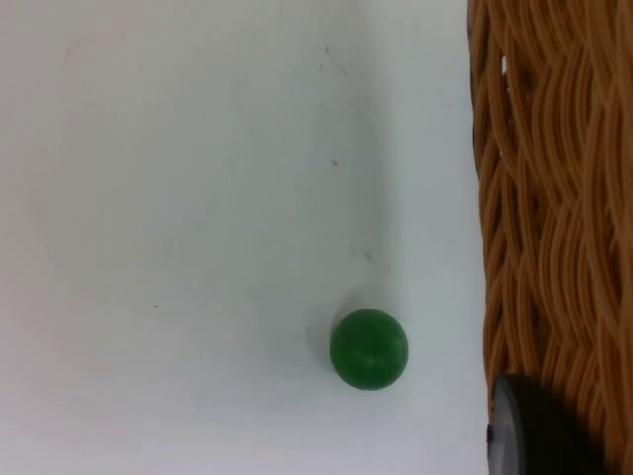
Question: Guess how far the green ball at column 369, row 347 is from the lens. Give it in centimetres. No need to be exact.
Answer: about 32 cm

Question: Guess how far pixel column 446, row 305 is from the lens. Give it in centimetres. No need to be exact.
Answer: about 38 cm

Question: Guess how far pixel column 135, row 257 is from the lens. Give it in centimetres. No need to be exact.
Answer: about 31 cm

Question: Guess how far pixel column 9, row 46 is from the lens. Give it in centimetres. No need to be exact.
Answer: about 29 cm

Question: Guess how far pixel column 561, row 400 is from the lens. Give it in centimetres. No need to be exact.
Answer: about 12 cm

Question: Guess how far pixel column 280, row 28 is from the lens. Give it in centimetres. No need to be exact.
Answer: about 36 cm

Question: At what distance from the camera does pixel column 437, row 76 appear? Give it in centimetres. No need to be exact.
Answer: about 41 cm

